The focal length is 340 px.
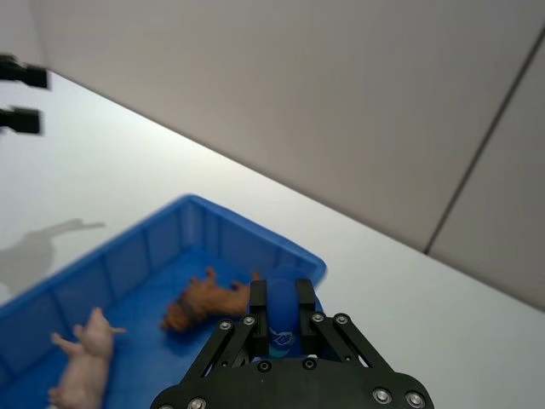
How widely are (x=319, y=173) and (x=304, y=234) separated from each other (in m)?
0.102

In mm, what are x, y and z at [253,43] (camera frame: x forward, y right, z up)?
(469, -25, 228)

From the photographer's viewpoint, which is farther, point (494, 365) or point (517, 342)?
point (517, 342)

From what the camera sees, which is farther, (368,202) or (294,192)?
(294,192)

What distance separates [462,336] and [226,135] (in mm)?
444

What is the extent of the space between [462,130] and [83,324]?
42.6 cm

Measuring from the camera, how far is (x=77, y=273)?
0.914 ft

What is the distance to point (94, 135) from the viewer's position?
0.594m

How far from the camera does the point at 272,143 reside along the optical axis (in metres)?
0.527

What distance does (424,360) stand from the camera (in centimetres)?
32.2

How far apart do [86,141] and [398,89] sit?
50.6cm

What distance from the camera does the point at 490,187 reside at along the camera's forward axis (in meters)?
0.368

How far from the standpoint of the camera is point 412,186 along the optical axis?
421mm

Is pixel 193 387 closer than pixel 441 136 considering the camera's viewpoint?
Yes

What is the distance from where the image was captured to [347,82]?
0.415 meters

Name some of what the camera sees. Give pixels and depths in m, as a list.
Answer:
- pink doll [85, 363]: 0.252 m
- blue toy [285, 328]: 0.155 m
- brown doll [209, 302]: 0.311 m
- box [213, 218]: 0.363 m

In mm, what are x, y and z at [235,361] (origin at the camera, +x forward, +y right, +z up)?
(129, -14, -60)

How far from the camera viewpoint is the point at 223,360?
0.421 ft
